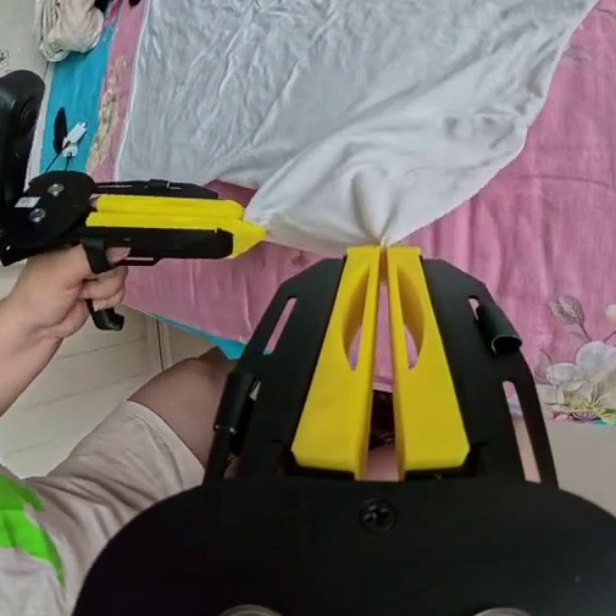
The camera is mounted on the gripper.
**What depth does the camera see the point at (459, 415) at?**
About 6.5 cm

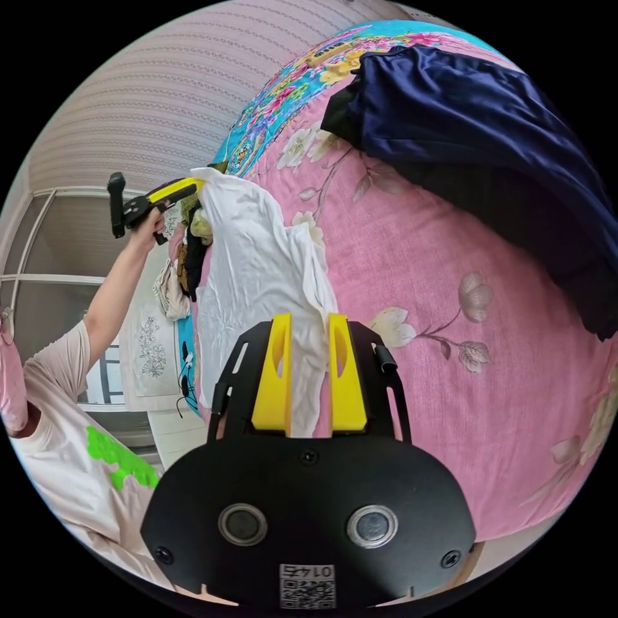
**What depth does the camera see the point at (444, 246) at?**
About 13.3 cm

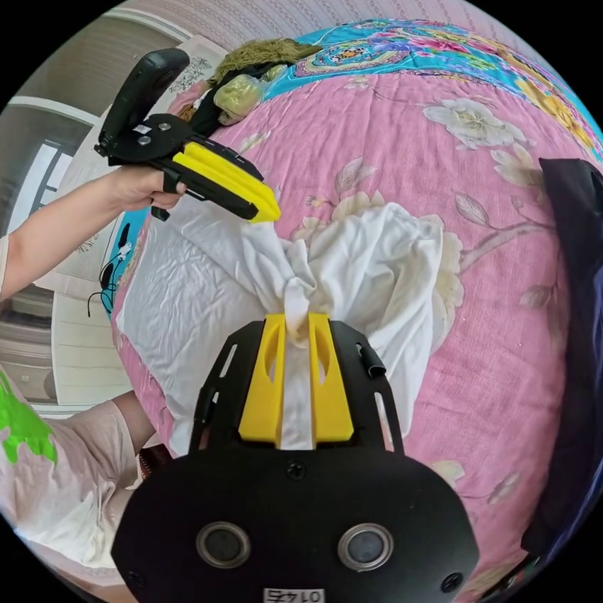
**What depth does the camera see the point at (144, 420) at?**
About 45.7 cm

